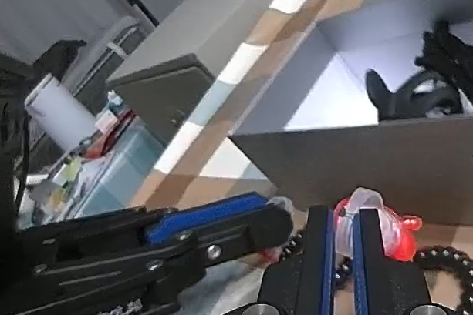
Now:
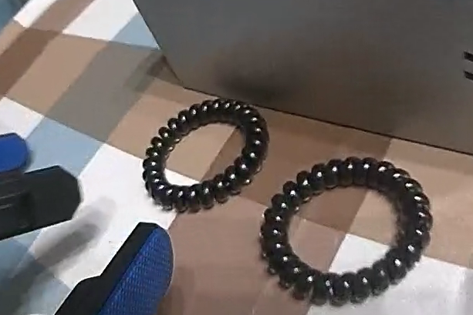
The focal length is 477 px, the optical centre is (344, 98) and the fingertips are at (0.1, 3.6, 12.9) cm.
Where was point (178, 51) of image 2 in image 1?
[287, 186]
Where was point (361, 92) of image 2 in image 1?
[422, 196]
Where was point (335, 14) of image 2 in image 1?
[383, 147]
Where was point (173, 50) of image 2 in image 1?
[283, 186]
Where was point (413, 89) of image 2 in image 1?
[456, 188]
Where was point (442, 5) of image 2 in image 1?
[451, 127]
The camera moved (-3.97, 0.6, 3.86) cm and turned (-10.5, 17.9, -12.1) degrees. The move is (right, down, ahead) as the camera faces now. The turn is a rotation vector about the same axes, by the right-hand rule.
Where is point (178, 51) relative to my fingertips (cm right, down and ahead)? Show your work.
In image 1: (287, 186)
Lens distortion: too large to triangulate
Depth by eye: about 18.8 cm
Right of the camera: about -6.9 cm
Down from the camera: about -2.0 cm
From the fingertips = (right, down, depth) - fingertips = (-6.9, -2.0, 18.8) - (0.1, 3.6, 12.9) = (-7.0, -5.6, 5.9) cm
Between the fingers? no
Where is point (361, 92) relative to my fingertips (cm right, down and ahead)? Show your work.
In image 1: (422, 196)
Lens distortion: small
Without the rotation = (422, 196) rotated by (10.5, -17.9, 12.1) degrees = (260, 106)
Shift in x = 260 - 361 = -101 px
Pixels from centre = 260 - 344 = -84 px
Depth = (focal length * move right - pixels from centre * move ahead) / shift = (477 * (-3.97) - (-84) * 3.86) / (-101) = (-1893.69 - (-324.24)) / (-101) = -1569.45 / (-101) = 15.5 cm
Right of the camera = (x - centre x) * depth / focal length = (361 - 344) * 15.5 / 477 = 0.6 cm
Down from the camera = (y - centre y) * depth / focal length = (92 - 98) * 15.5 / 477 = -0.2 cm
From the fingertips = (right, down, depth) - fingertips = (0.6, -0.2, 15.5) - (0.1, 3.6, 12.9) = (0.5, -3.8, 2.6) cm
Between the fingers? no
